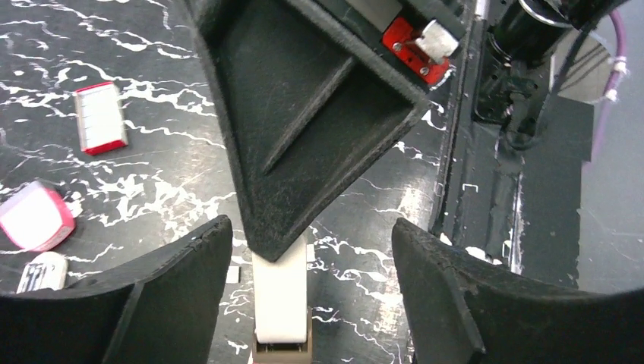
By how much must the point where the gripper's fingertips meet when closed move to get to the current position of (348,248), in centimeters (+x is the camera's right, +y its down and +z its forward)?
(3.1, 3.7, 13.6)

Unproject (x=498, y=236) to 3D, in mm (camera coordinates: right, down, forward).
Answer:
(162, 45, 290)

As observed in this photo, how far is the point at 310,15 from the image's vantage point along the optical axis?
7.8 centimetres

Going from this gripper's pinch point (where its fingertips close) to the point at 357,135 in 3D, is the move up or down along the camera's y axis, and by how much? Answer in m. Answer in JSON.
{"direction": "up", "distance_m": 0.033}

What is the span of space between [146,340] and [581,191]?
36.3 cm

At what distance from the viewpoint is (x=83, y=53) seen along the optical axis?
13.80 inches

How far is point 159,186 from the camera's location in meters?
0.304

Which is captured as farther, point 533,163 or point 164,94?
point 164,94

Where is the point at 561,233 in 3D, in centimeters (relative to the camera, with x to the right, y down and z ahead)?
(21.8, 4.3, 28.7)

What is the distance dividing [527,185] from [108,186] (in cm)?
39.0

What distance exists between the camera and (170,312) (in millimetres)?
87

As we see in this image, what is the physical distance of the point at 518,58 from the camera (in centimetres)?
33.1

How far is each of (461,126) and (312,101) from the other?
0.274m

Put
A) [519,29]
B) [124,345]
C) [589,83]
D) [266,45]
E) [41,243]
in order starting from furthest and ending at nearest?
[589,83]
[519,29]
[41,243]
[266,45]
[124,345]

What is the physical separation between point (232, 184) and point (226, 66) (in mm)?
218

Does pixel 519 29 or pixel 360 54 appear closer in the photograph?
pixel 360 54

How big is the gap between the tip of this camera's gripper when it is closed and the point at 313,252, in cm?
14.0

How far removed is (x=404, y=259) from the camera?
0.418 ft

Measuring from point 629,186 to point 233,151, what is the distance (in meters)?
0.374

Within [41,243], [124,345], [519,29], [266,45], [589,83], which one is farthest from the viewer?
[589,83]

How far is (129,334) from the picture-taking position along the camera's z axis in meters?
0.068

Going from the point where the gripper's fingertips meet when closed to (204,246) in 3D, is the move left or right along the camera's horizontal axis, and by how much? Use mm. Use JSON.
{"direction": "left", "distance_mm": 36}

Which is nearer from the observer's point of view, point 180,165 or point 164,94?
point 180,165

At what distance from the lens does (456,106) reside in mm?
328

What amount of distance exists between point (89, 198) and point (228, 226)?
233 millimetres

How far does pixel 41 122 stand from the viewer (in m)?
0.325

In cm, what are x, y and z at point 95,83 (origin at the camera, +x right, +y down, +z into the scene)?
(-23.1, -10.7, 33.9)
